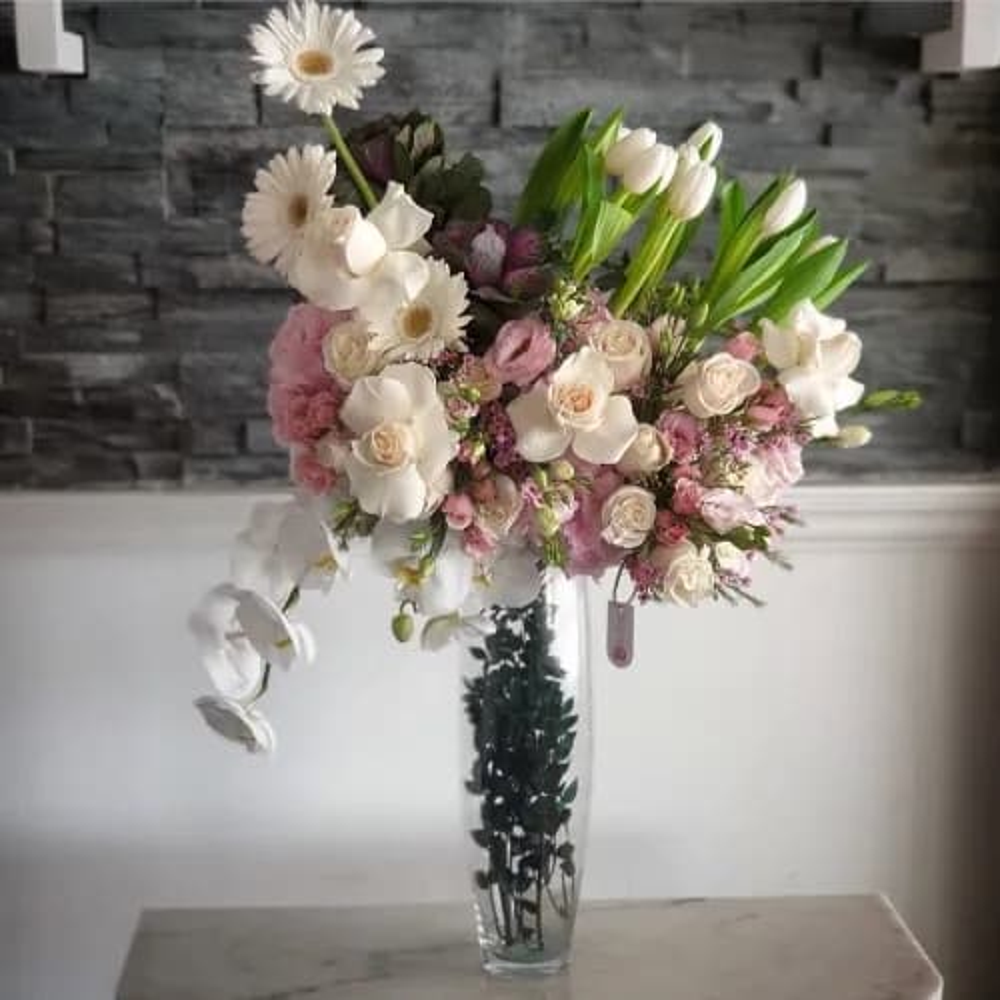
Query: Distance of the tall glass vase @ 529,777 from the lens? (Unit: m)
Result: 2.14
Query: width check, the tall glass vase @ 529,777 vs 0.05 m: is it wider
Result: Yes.
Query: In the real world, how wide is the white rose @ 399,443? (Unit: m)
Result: 0.09
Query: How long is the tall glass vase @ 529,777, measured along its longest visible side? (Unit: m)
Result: 0.38
